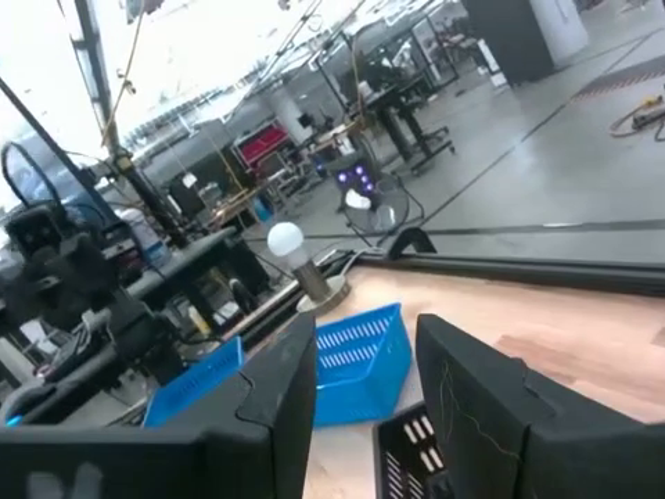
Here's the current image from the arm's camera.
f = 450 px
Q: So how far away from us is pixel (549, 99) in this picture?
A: Approximately 4171 millimeters.
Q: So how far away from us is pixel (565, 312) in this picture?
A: Approximately 394 millimeters.
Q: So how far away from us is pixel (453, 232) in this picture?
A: Approximately 3090 millimeters.
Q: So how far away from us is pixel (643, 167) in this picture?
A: Approximately 2406 millimeters.
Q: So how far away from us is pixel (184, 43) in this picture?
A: Approximately 4257 millimeters.
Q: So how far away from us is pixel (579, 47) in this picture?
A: Approximately 4468 millimeters.
